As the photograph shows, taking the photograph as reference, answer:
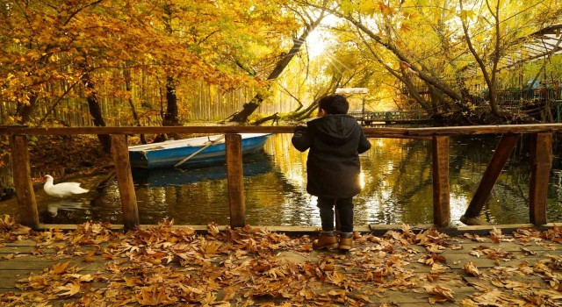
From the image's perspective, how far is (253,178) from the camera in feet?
41.1

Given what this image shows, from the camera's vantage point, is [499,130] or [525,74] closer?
[499,130]

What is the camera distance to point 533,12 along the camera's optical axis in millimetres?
12312

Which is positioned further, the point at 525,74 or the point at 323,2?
the point at 525,74

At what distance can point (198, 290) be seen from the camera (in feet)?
9.47

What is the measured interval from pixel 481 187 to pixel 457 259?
1.98m

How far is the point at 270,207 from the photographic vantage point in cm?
892

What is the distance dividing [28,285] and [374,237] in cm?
339

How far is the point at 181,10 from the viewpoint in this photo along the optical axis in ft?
29.1

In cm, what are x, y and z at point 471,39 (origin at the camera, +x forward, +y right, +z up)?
(1338, 720, 429)

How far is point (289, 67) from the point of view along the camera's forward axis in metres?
29.4

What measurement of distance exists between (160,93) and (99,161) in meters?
4.27

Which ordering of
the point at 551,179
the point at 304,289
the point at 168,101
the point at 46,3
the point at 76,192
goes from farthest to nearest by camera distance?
the point at 168,101, the point at 551,179, the point at 76,192, the point at 46,3, the point at 304,289

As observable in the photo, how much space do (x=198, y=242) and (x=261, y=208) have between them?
4.88 m

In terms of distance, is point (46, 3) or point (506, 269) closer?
point (506, 269)

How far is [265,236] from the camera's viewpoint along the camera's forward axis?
13.6 feet

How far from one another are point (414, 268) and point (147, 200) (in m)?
8.00

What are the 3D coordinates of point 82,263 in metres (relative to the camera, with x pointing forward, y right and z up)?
(3.48, -1.95, -1.08)

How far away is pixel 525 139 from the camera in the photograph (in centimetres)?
1923

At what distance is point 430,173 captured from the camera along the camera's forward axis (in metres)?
13.0

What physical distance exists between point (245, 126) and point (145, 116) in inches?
516

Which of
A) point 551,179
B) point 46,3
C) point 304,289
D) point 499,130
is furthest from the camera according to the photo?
point 551,179

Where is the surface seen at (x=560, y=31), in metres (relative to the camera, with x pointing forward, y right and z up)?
(12.25, 9.65, 4.23)
